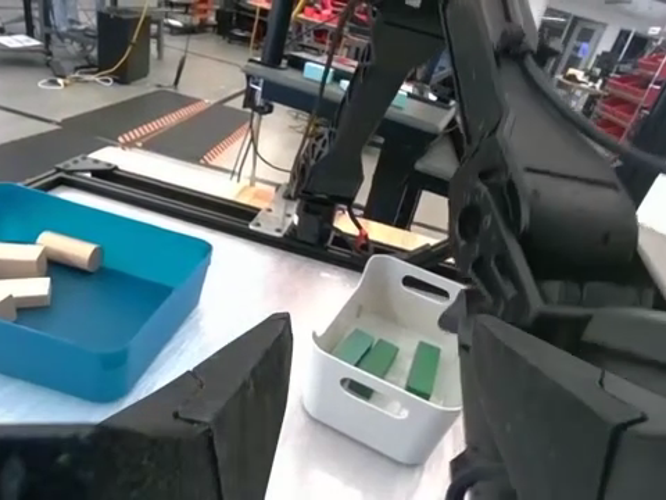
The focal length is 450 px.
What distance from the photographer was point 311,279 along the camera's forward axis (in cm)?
58.6

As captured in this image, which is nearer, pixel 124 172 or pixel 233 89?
pixel 124 172

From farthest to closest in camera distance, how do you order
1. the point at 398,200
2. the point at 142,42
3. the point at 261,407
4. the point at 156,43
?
the point at 156,43 → the point at 142,42 → the point at 398,200 → the point at 261,407

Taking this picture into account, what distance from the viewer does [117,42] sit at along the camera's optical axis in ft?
12.32

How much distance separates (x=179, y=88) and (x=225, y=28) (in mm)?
1659

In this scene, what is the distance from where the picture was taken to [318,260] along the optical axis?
629mm

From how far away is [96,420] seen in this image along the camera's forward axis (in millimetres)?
353

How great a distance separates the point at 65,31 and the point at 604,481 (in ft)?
15.77

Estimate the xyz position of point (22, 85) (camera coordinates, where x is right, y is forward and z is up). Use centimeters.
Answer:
(-230.3, 336.1, 122.1)

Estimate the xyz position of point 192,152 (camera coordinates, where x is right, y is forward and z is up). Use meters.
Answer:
(-0.925, 2.974, 0.642)

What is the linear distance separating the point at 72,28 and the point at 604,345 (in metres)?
4.78

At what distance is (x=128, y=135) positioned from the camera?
3003 millimetres

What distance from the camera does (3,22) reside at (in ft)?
13.08

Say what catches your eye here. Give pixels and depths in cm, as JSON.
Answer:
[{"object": "blue bin", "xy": [103, 320], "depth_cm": 44.0}, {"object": "pale bin", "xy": [372, 409], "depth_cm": 35.6}]

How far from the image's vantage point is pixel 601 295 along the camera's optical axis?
7.21 inches

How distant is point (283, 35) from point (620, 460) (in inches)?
41.76

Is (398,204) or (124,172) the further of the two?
(398,204)

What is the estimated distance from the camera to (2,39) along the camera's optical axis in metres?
3.68
